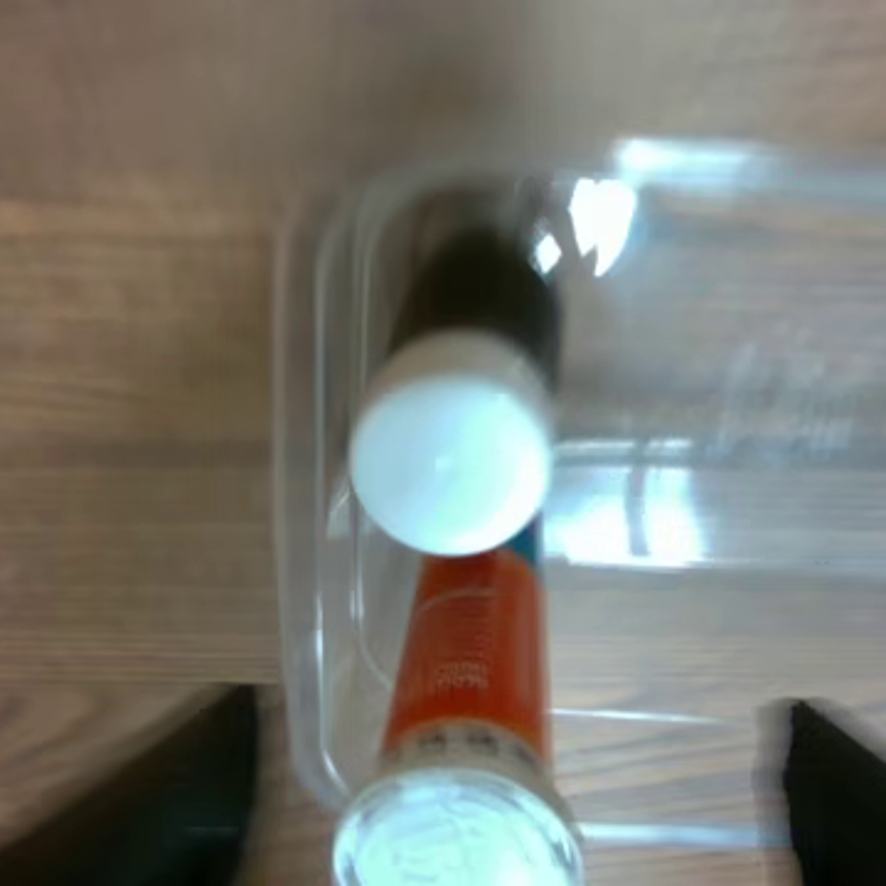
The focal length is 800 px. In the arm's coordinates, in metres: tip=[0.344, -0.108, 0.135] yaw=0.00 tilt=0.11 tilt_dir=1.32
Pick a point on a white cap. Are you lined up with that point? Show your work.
White cap: pixel (451, 439)
Spot straight below the gripper: (502, 392)
Gap right in the image ≈ -0.008 m
Gap up in the image ≈ 0.027 m (measured in the arm's xy plane; from this camera angle, the point appears below the landing spot)
Image right, in the arm's axes = (cos(yaw), sin(yaw)) = (cos(0.00), sin(0.00)) = (1.000, 0.000)
Image up, in the arm's axes = (-sin(yaw), cos(yaw)) = (0.000, 1.000)
Move = gap right × image right + gap up × image up = -0.008 × (1.000, 0.000) + 0.027 × (0.000, 1.000) = (-0.008, 0.027) m
New position = tip + move = (0.344, -0.108) + (-0.008, 0.027) = (0.336, -0.081) m
Length of the move = √((-0.008)² + 0.027²) = 0.028 m
Lined up (within 0.02 m)? 0.028 ≥ 0.02, so no
